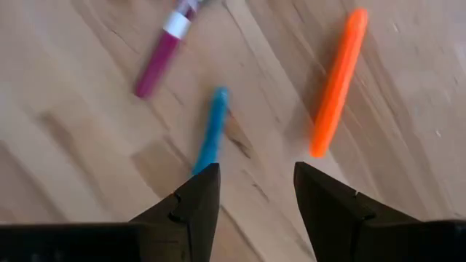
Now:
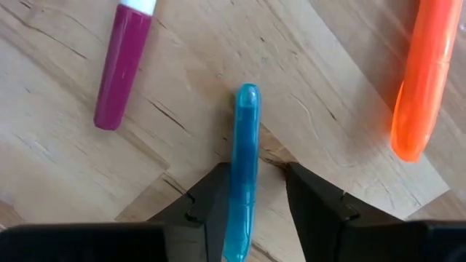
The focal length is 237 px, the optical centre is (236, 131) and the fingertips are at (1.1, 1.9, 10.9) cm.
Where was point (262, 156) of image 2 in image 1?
[229, 136]
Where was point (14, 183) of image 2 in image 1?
[78, 119]
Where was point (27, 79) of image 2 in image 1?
[102, 60]
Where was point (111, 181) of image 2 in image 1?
[134, 130]
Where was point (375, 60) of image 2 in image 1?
[307, 91]
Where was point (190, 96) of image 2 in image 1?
[191, 87]
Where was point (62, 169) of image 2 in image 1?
[108, 117]
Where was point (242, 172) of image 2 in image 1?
[210, 140]
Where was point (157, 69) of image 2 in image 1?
[177, 69]
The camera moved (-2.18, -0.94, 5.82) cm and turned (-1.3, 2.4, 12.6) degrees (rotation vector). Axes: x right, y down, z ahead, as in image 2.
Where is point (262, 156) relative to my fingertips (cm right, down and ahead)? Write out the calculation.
Match in image 1: (229, 136)
Lens distortion: small
With the camera's turn undone = (229, 136) rotated by (1.3, -2.4, -12.6) degrees = (220, 133)
Disparity in x = 220 - 262 = -42 px
Pixels from centre = 220 - 236 = -16 px
Depth = (focal length * move right - pixels from centre * move ahead) / disparity = (237 * (-2.18) - (-16) * 5.82) / (-42) = (-516.66 - (-93.12)) / (-42) = -423.54 / (-42) = 10.1 cm
Right of the camera = (x - centre x) * depth / focal length = (262 - 236) * 10.1 / 237 = 1.1 cm
Down from the camera = (y - centre y) * depth / focal length = (156 - 131) * 10.1 / 237 = 1.1 cm
From the fingertips = (right, down, depth) - fingertips = (1.1, 1.1, 10.1) - (1.1, 1.9, 10.9) = (0.0, -0.8, -0.8) cm
If I closed now, would that point be between the fingertips? maybe
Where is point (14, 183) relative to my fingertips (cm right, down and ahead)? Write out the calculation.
Match in image 1: (78, 119)
Lens distortion: small
With the camera's turn undone = (78, 119) rotated by (1.3, -2.4, -12.6) degrees = (64, 150)
Disparity in x = 64 - 14 = 50 px
Pixels from centre = 64 - 236 = -172 px
Depth = (focal length * move right - pixels from centre * move ahead) / disparity = (237 * (-2.18) - (-172) * 5.82) / 50 = (-516.66 - (-1001.04)) / 50 = 484.38 / 50 = 9.7 cm
Right of the camera ~ -9.2 cm
Down from the camera ~ 2.1 cm
From the fingertips = (right, down, depth) - fingertips = (-9.2, 2.1, 9.7) - (1.1, 1.9, 10.9) = (-10.3, 0.2, -1.2) cm
If I closed now, would that point be between the fingertips? no
